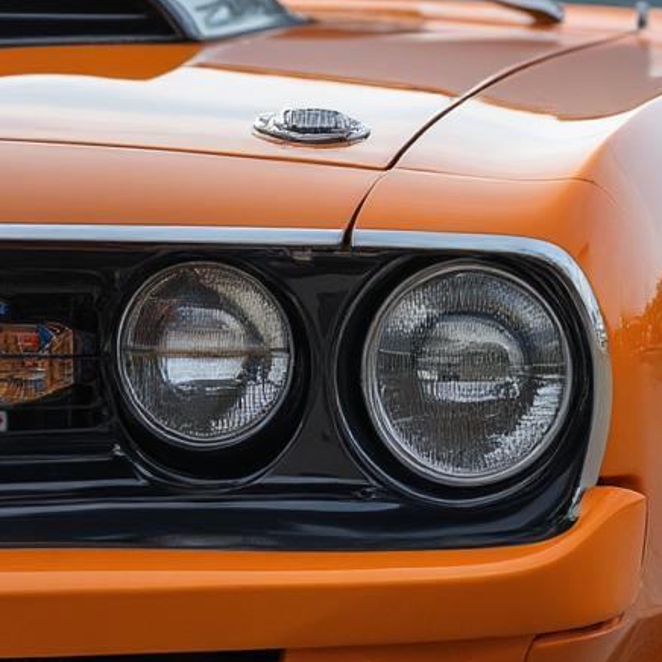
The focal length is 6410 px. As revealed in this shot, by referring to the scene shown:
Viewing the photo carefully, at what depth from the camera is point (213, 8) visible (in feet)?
25.1

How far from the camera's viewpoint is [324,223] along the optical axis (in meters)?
6.06

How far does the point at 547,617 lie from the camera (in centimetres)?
602

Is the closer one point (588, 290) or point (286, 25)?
point (588, 290)

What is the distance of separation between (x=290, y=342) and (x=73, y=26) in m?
1.34

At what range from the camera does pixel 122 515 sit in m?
6.07

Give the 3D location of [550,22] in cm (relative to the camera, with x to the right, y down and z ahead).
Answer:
(28, -40, 832)

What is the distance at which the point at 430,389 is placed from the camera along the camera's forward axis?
6125 mm

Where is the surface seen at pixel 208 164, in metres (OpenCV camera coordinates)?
(-0.12, -0.16, 6.19)

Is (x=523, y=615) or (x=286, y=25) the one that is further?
(x=286, y=25)

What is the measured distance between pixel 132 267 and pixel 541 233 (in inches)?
15.9

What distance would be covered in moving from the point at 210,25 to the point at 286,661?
5.25 feet

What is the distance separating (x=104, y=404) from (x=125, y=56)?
96cm

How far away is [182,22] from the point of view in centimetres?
737

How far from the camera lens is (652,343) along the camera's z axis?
244 inches

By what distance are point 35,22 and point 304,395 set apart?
1.37 metres

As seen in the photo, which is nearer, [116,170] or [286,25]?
[116,170]

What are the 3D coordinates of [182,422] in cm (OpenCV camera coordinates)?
(-14, 9, 620)

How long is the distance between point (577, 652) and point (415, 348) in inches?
13.0

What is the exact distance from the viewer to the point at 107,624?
5.93m

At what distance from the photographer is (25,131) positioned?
249 inches
